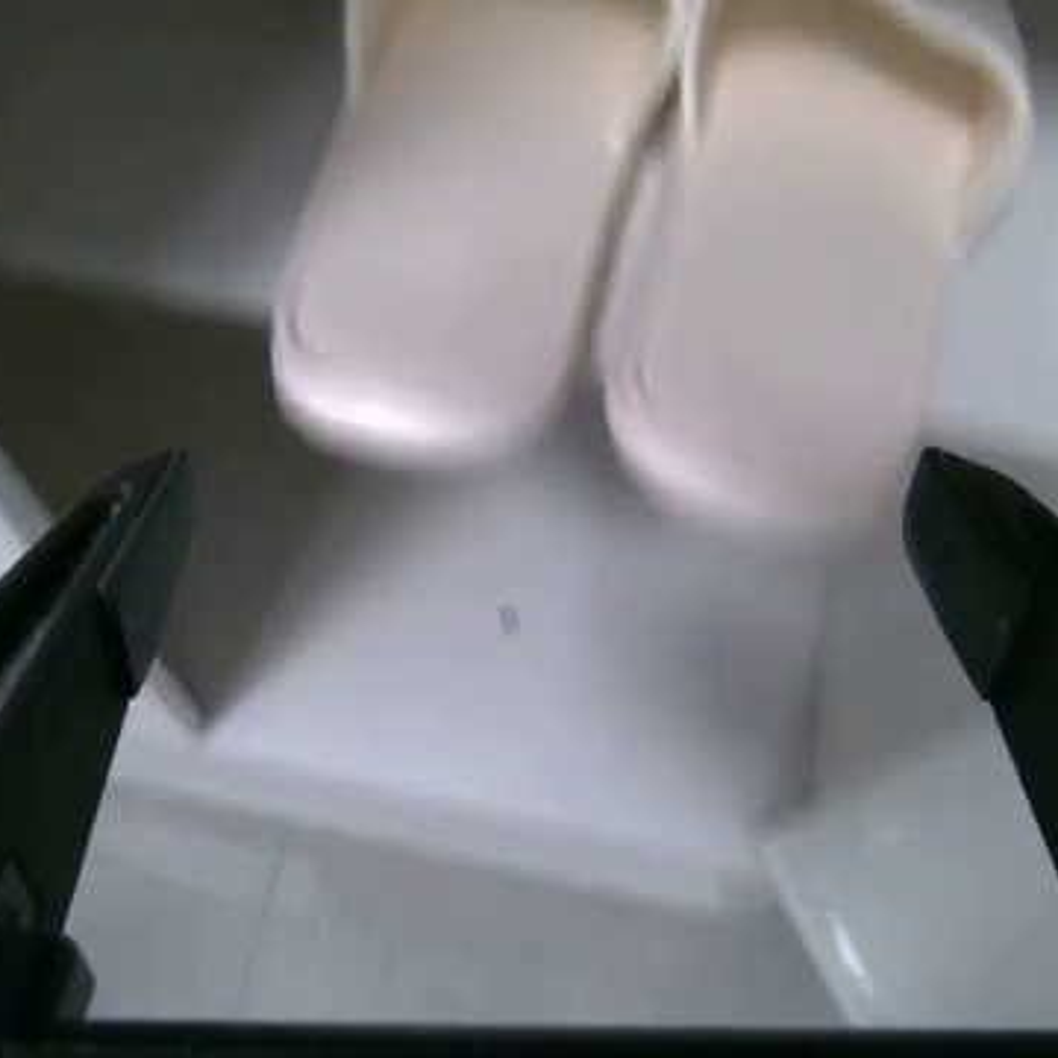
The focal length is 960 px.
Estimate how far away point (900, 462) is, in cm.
21.7
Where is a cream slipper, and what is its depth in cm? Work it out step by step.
Pixel: (853, 145)
Edge pixels: (661, 215), (947, 282)
Apparent size = sqrt((947 - 661)^2 + (282 - 215)^2) = 294 px
Physical size ≈ 7.4 cm
Depth = focal length * physical size / apparent size = 960 * 7.4 / 294 = 24.2 cm
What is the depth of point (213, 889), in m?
0.546
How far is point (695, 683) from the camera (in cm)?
43.9
